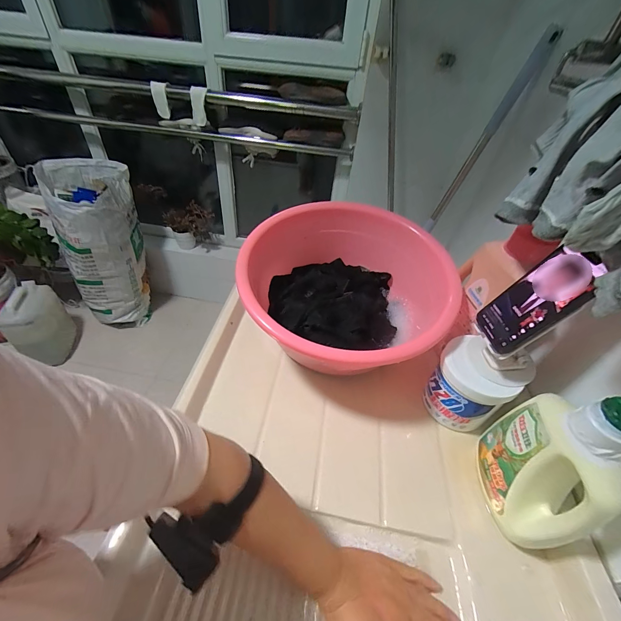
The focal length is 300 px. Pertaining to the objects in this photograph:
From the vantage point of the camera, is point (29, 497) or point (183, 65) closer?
point (29, 497)

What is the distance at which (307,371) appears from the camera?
1.814 feet

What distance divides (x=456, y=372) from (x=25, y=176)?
2.133m

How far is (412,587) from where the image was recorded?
0.360 meters

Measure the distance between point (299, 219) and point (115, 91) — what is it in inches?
53.58

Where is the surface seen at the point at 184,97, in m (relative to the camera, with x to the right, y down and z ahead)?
(-0.522, -0.869, 1.254)

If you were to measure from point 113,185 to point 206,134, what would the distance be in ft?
1.573

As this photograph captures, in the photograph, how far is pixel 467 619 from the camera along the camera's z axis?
361mm

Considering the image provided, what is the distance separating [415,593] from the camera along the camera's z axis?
35.6 cm

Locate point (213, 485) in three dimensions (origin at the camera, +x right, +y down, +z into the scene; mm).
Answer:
(-90, 162, 274)

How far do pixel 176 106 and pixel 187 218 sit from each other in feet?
1.567

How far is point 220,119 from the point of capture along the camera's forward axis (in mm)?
1368

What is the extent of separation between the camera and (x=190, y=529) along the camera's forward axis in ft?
0.929

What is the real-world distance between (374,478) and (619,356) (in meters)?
0.356

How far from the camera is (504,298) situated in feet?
1.412

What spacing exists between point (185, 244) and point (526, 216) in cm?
169.9

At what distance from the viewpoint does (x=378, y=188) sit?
4.678 feet

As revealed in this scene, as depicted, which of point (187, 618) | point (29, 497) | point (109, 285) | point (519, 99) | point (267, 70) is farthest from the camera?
point (109, 285)

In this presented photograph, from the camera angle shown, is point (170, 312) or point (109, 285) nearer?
point (109, 285)

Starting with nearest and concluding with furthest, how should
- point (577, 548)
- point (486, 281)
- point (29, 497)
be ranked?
1. point (29, 497)
2. point (577, 548)
3. point (486, 281)

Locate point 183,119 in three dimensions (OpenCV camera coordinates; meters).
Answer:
(-0.541, -0.804, 1.293)

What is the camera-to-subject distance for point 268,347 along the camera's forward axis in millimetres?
570

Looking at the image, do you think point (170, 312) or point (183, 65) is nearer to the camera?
point (183, 65)
